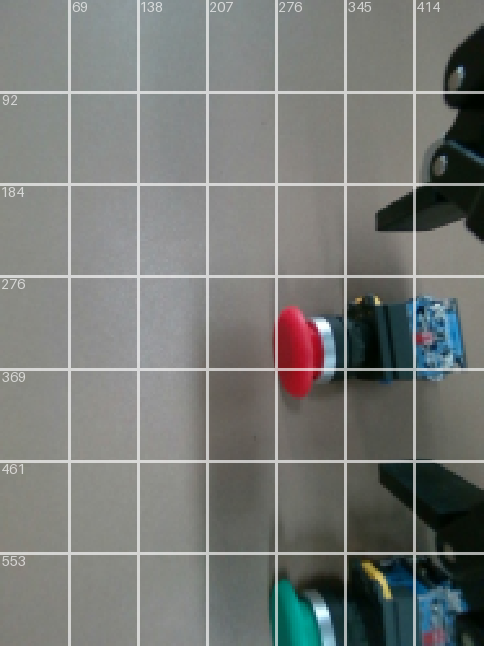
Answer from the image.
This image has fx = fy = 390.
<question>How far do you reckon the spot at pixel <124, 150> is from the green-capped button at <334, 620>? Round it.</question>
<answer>Around 9 in, point to point.</answer>
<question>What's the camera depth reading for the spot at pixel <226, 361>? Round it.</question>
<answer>Approximately 7 in.</answer>
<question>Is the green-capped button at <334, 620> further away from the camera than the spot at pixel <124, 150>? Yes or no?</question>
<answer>no</answer>
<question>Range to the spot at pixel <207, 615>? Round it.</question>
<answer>Its depth is about 7 in.</answer>
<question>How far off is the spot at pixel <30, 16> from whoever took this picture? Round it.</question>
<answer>About 7 in from the camera.</answer>
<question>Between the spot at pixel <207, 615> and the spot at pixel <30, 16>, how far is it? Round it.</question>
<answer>roughly 11 in</answer>
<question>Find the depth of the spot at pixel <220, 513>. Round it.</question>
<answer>I'd estimate 7 in.</answer>
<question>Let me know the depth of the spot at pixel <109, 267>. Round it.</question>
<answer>It's 7 in away.</answer>
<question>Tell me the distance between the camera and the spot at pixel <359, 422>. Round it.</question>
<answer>7 in from the camera.</answer>
